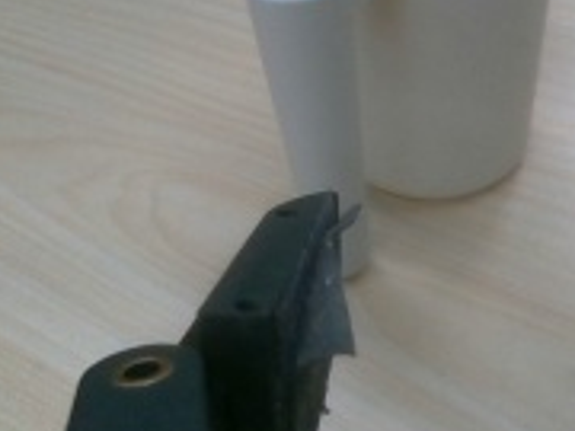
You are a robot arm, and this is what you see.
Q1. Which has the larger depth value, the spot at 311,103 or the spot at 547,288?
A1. The spot at 547,288

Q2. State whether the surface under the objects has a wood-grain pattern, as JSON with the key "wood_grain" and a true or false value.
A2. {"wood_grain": true}

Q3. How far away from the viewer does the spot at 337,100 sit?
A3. About 6.4 inches

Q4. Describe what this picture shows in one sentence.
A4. A dark gripper part with a ragged grey strip on its side is in front of a grey tapered object and a wider off-white object on a pale wood-grain surface.

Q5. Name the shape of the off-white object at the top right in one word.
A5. Cylinder

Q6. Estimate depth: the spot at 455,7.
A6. About 6.9 inches

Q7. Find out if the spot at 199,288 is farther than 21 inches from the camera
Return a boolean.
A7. False

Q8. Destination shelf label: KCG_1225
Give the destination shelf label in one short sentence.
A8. The destination shelf label is KCG_1225.

